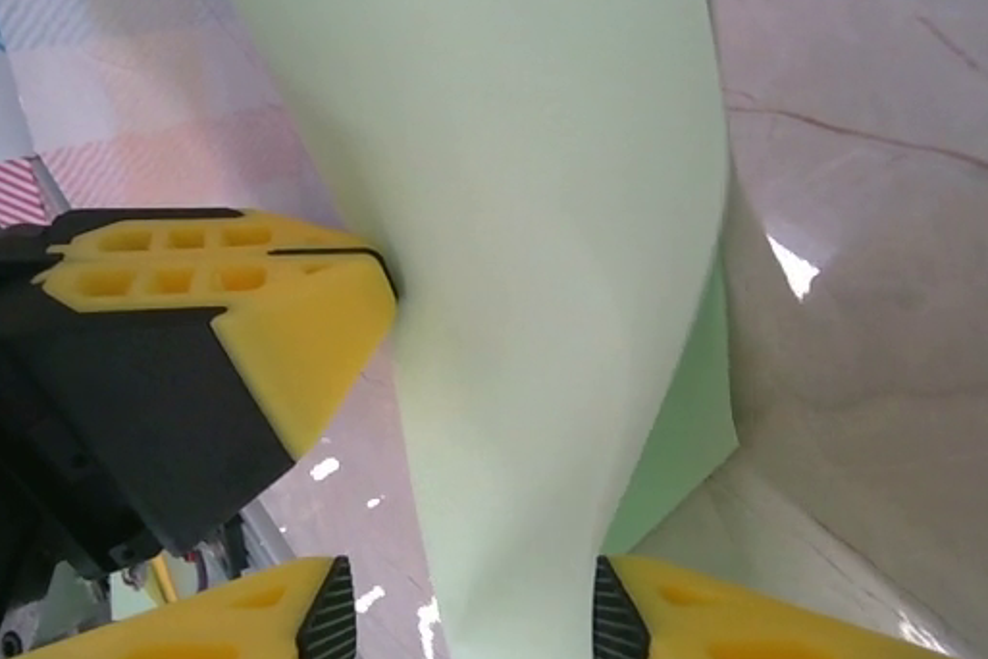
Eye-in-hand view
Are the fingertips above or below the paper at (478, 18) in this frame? The fingertips appear below the paper at (478, 18) in the frame.
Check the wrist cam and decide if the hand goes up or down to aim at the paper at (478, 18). Nudge it up.
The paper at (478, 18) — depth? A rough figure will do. About 11 cm.
